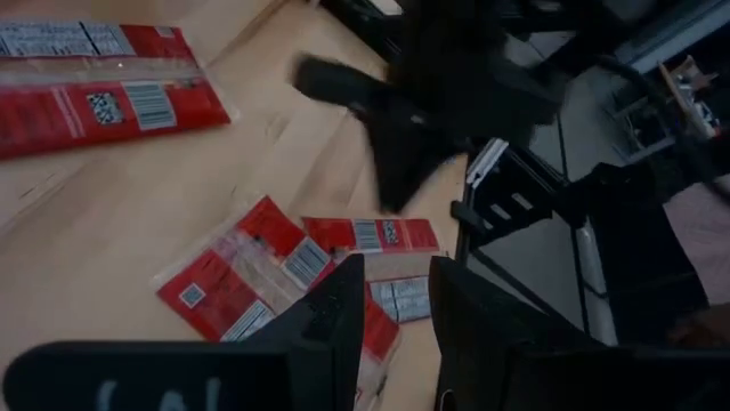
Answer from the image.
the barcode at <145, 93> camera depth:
0.288 m
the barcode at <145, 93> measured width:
0.026 m
